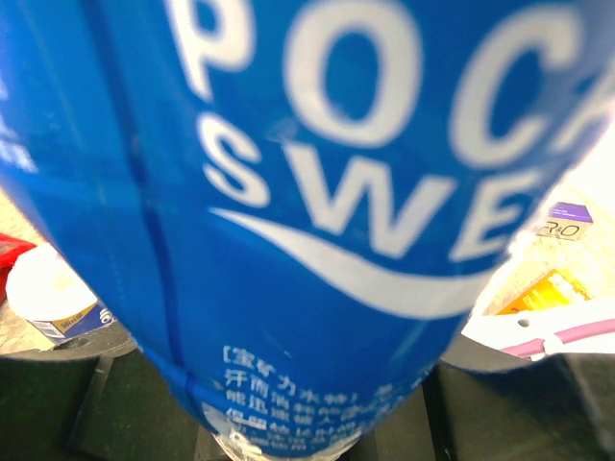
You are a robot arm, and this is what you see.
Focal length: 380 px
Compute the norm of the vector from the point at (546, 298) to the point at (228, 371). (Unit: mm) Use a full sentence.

Measured in 3D, the distance from the point at (546, 298) to the point at (228, 371) is 605 mm.

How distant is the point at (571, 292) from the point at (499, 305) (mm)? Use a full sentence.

The estimated distance from the point at (571, 292) to the point at (499, 305) is 111 mm.

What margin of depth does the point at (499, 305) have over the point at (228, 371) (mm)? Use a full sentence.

Measured from the camera, the point at (499, 305) sits behind the point at (228, 371) by 490 mm.

